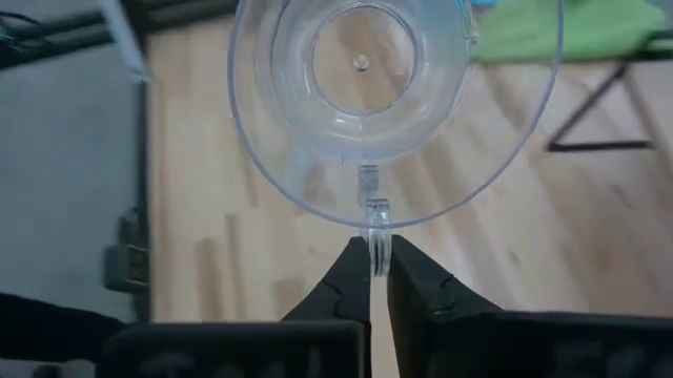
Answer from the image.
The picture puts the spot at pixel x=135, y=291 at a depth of 0.4 meters.
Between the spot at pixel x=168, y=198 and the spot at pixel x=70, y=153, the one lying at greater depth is the spot at pixel x=70, y=153.
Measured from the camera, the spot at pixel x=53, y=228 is 1.5 meters away.
